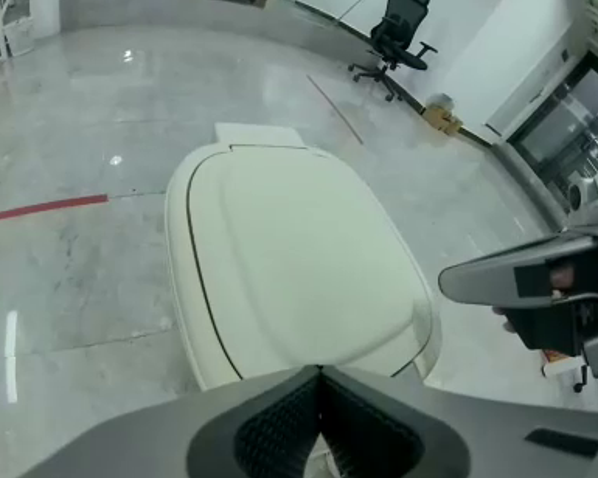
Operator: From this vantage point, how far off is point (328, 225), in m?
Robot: 0.192 metres
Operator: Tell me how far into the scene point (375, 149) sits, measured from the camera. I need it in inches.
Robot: 49.2 inches
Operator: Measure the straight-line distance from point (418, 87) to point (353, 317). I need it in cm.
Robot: 296.4 centimetres
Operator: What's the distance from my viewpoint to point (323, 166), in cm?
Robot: 23.3 centimetres
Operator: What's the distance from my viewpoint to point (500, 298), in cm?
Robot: 10.5 centimetres
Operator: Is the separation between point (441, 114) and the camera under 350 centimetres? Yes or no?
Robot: Yes
